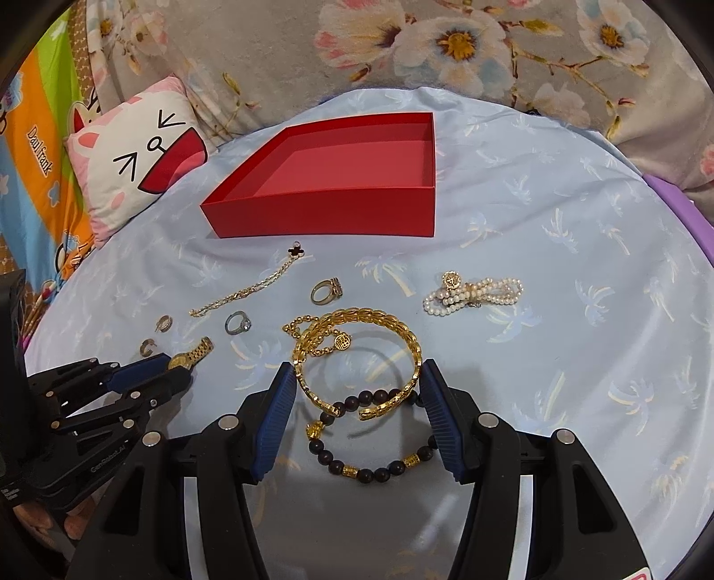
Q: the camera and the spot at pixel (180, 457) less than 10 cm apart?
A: Yes.
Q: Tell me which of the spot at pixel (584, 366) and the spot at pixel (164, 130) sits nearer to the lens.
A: The spot at pixel (584, 366).
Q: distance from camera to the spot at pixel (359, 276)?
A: 20.9 cm.
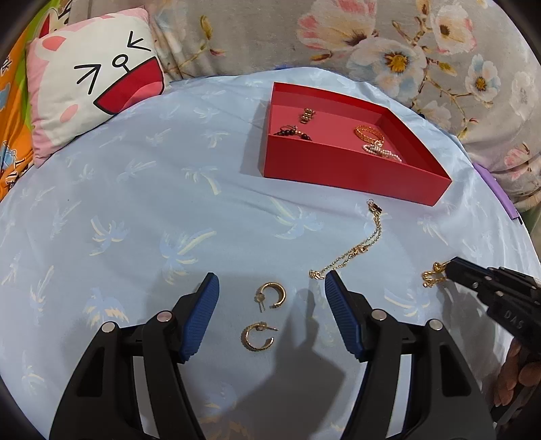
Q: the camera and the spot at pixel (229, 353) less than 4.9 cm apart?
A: No.
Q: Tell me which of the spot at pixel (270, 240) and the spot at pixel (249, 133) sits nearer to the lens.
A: The spot at pixel (270, 240).
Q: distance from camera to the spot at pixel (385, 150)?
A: 26.6 cm.
